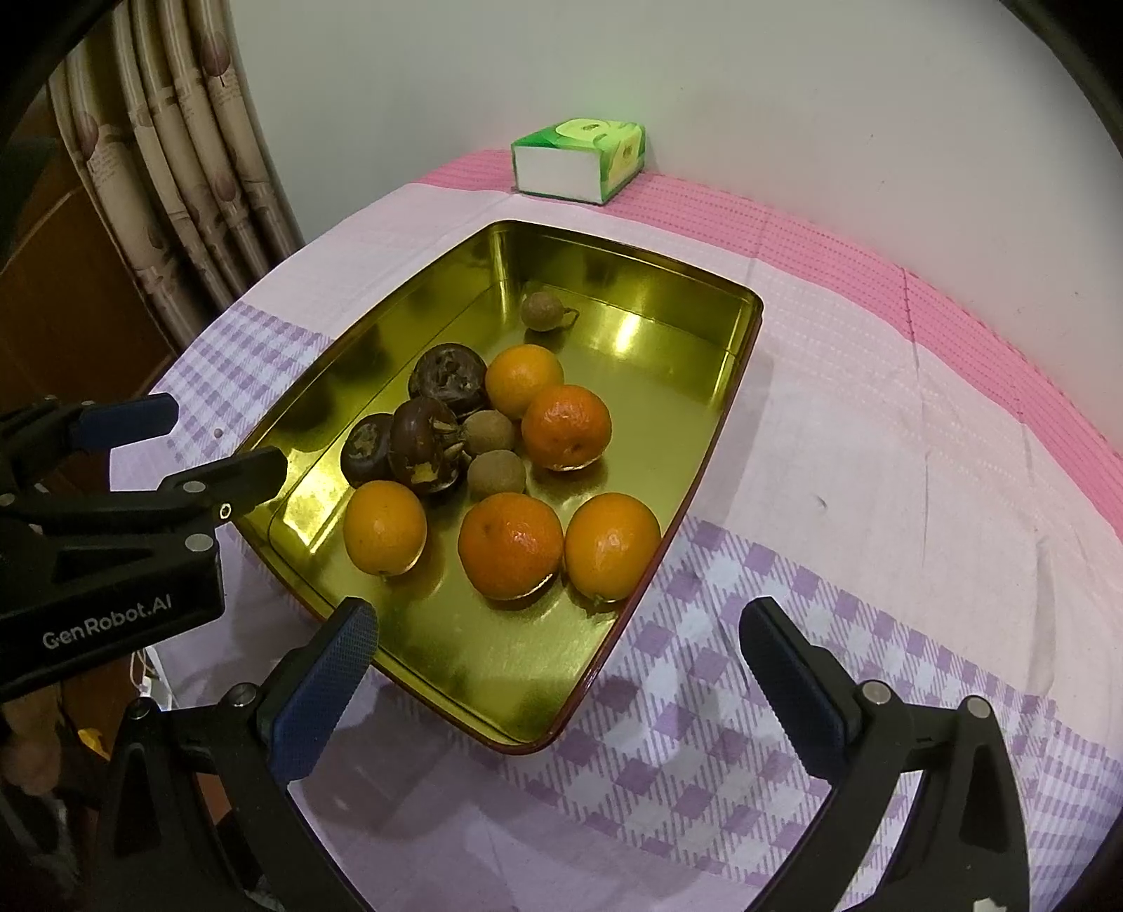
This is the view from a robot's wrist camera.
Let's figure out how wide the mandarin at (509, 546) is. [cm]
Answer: approximately 3.8 cm
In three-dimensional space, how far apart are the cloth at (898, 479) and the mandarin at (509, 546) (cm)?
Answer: approximately 21.4 cm
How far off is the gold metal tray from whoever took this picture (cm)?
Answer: approximately 24.1 cm
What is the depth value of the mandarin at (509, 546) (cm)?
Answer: approximately 14.6 cm
